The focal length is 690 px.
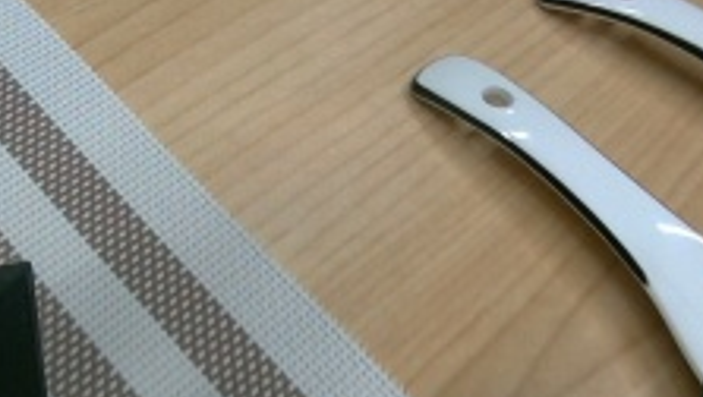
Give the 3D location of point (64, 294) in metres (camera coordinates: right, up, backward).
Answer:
(-0.055, -0.018, -0.127)

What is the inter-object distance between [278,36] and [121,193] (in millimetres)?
57

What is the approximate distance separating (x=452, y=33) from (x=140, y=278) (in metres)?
0.100

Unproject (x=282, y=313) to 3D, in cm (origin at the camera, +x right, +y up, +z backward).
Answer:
(-1.4, -2.3, -13.3)

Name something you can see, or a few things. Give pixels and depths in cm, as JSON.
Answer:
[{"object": "striped placemat", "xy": [115, 348], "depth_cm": 12.3}]

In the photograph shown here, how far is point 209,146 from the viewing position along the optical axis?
15.0 cm

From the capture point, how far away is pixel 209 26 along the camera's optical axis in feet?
0.552

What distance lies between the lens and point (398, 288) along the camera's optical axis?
0.140 meters

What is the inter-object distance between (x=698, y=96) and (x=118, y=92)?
14.4 cm

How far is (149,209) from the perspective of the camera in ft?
0.457

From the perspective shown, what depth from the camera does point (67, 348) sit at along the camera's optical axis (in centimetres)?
12.2

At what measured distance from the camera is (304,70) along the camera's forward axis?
6.52 inches

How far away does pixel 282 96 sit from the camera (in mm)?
161

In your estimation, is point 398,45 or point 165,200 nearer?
point 165,200

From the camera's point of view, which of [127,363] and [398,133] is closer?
[127,363]

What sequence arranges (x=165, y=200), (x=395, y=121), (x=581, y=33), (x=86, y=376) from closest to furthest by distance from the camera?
(x=86, y=376)
(x=165, y=200)
(x=395, y=121)
(x=581, y=33)

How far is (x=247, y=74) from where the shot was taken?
0.163m
